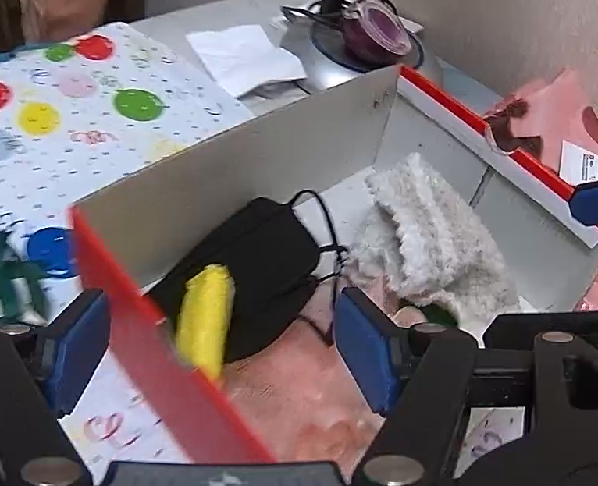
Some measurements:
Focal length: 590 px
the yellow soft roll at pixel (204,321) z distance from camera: 31.5 centimeters.
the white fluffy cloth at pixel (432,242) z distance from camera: 33.0 centimeters.
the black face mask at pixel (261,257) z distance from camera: 35.7 centimeters.
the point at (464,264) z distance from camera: 32.9 centimeters.
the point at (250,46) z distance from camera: 58.1 centimeters.
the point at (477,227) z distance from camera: 34.9 centimeters.
